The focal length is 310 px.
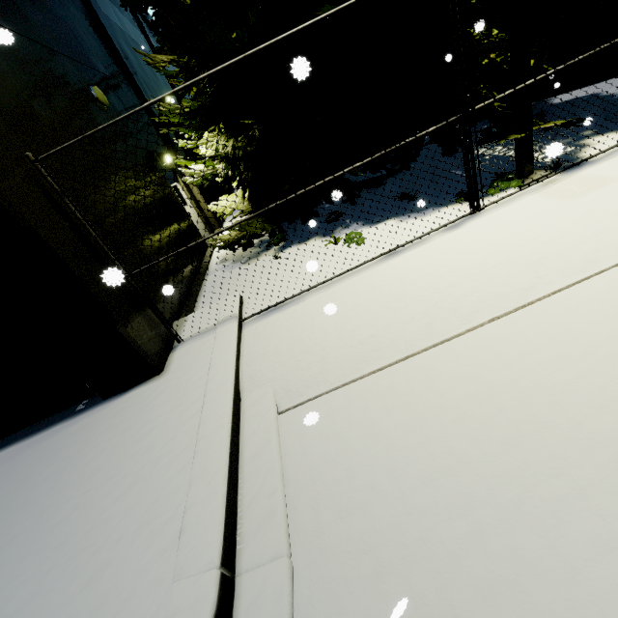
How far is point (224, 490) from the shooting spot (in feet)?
8.03

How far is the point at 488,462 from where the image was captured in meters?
2.12

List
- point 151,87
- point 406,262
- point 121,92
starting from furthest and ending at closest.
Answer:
point 151,87 > point 121,92 > point 406,262

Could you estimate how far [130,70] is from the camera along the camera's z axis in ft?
32.0

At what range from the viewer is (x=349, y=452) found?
2.58m

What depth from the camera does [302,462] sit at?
8.81ft

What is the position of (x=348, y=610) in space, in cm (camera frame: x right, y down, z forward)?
(23, 175, 179)

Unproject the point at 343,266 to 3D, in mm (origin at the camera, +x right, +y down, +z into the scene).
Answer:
(580, -727, 5227)

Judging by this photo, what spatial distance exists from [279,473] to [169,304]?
171 inches

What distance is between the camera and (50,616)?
2180 mm

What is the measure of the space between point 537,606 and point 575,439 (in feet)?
3.30

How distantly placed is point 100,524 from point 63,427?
89.9 inches

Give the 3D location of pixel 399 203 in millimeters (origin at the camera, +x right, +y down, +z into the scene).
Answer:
(1932, -2263, 6613)

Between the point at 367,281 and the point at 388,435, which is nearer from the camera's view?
the point at 388,435

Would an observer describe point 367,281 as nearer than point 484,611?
No

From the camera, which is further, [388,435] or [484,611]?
[388,435]

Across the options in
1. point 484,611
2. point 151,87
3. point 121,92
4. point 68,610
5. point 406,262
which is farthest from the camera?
point 151,87

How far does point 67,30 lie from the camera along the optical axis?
22.7 ft

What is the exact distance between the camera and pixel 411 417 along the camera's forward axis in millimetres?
2611

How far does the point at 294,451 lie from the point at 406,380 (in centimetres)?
123

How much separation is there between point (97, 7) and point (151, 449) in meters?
12.9

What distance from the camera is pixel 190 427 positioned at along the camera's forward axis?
127 inches

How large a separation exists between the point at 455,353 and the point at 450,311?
2.04 ft
